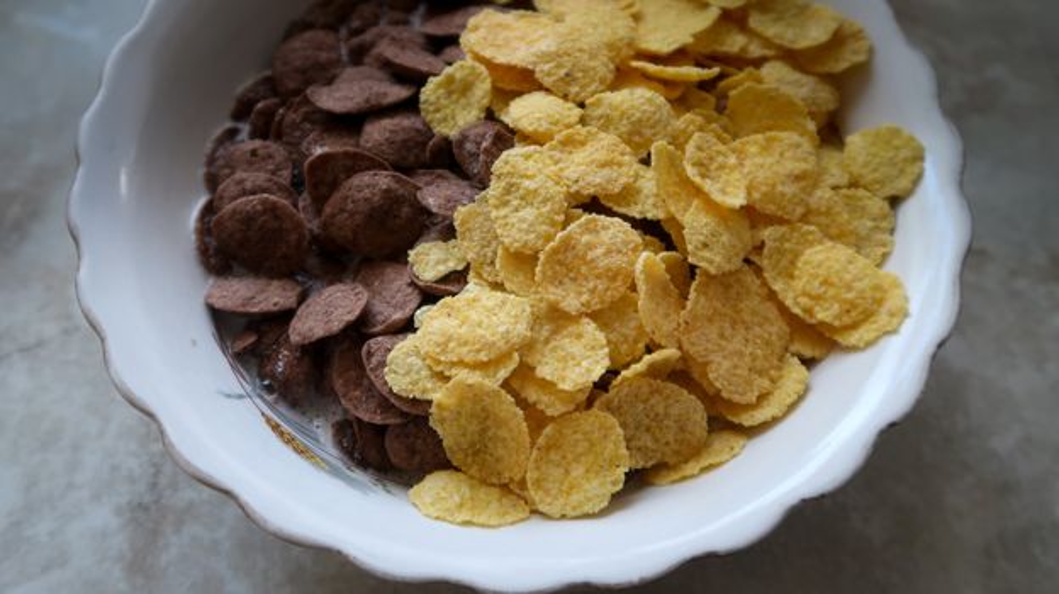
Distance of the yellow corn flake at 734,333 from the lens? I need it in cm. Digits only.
27.9
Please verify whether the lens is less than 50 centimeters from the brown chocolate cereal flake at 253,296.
Yes
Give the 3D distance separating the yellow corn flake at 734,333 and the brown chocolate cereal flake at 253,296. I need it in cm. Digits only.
9.2
